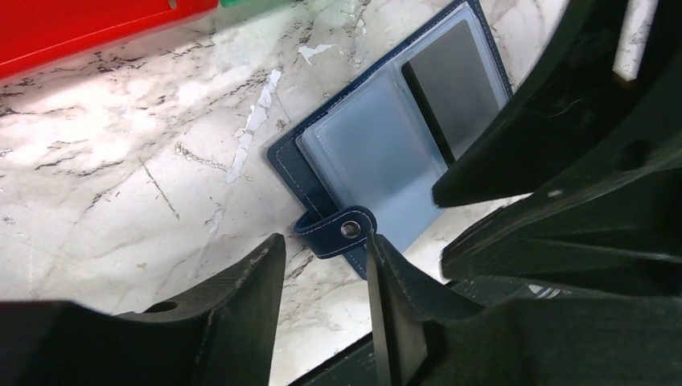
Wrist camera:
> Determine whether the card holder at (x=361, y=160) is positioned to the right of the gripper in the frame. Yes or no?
Yes.
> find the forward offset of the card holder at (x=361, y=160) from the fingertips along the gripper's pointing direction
Looks like 5.3 cm.
